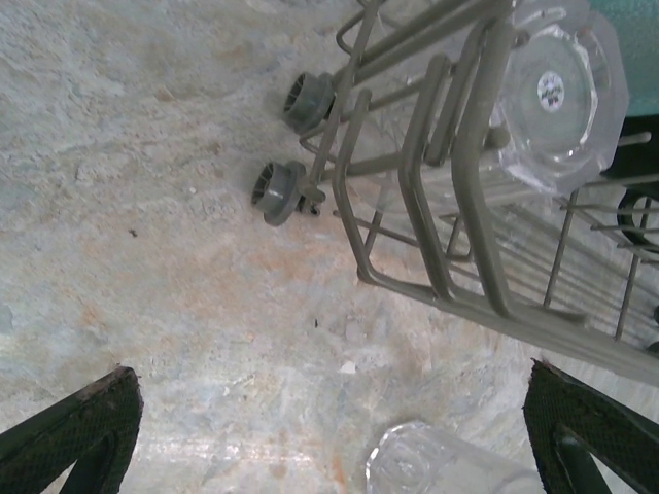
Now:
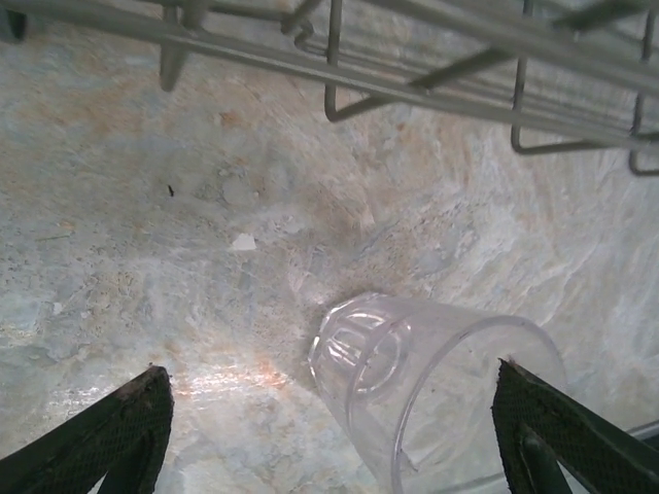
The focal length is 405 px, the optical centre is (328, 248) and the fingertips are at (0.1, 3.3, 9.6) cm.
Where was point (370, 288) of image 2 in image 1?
[418, 417]
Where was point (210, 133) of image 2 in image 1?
[349, 289]
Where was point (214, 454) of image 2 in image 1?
out of view
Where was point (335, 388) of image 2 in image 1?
[388, 493]
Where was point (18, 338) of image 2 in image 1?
[197, 407]
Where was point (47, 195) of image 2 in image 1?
[246, 313]
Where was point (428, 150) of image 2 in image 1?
[476, 323]
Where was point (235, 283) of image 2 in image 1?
[335, 396]
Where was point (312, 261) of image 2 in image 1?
[386, 390]
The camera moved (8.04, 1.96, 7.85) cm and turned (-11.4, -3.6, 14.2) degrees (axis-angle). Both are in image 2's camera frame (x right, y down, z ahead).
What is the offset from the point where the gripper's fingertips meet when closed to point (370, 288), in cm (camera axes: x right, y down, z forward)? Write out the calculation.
Same point in image 1: (418, 417)
Lens distortion: small
With the camera's turn undone = (418, 417) rotated by (11.4, 3.6, -14.2) degrees = (467, 303)
Shift in x = 467 - 370 = 97 px
Pixels from centre = 467 - 328 = 139 px
Depth = (focal length × move right - pixels from centre × move ahead) / shift = (405 × 8.04 - 139 × 7.85) / 97 = (3256.2 - 1091.15) / 97 = 2165.05 / 97 = 22.3 cm
Right of the camera = (x - centre x) × depth / focal length = (370 - 328) × 22.3 / 405 = 2.3 cm
Down from the camera = (y - centre y) × depth / focal length = (288 - 248) × 22.3 / 405 = 2.2 cm
Offset = (right, down, depth) - fingertips = (2.3, 2.2, 22.3) - (0.1, 3.3, 9.6) = (2.2, -1.1, 12.7) cm
Between the fingers? no
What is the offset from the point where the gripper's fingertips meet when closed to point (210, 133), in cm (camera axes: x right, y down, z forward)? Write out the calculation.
Same point in image 1: (349, 289)
Lens distortion: small
With the camera's turn undone = (349, 289) rotated by (11.4, 3.6, -14.2) degrees = (374, 199)
Shift in x = 374 - 210 = 164 px
Pixels from centre = 374 - 328 = 46 px
Depth = (focal length × move right - pixels from centre × move ahead) / shift = (405 × 8.04 - 46 × 7.85) / 164 = (3256.2 - 361.1) / 164 = 2895.1 / 164 = 17.7 cm
Right of the camera = (x - centre x) × depth / focal length = (210 - 328) × 17.7 / 405 = -5.2 cm
Down from the camera = (y - centre y) × depth / focal length = (133 - 248) × 17.7 / 405 = -5.0 cm
Offset = (right, down, depth) - fingertips = (-5.2, -5.0, 17.7) - (0.1, 3.3, 9.6) = (-5.3, -8.3, 8.1) cm
Between the fingers? no
